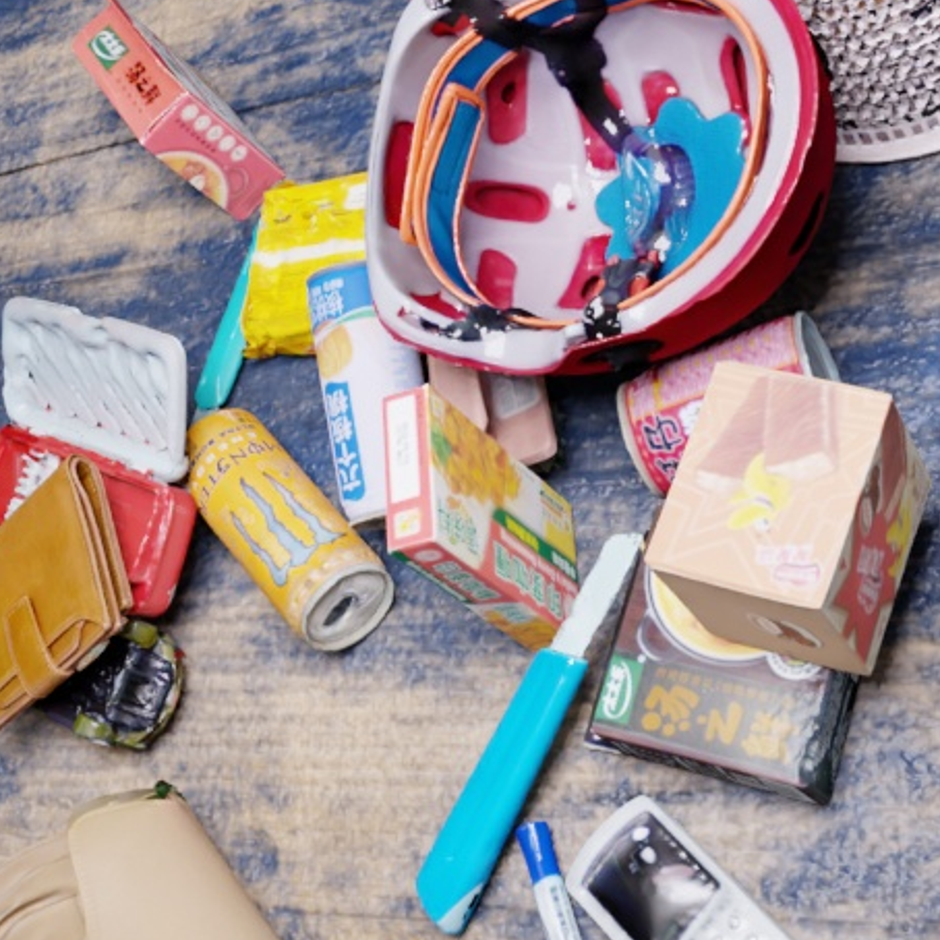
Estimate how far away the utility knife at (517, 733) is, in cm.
89.0
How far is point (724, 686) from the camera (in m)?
0.838
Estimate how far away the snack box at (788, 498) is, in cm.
79.3
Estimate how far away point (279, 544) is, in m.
0.986
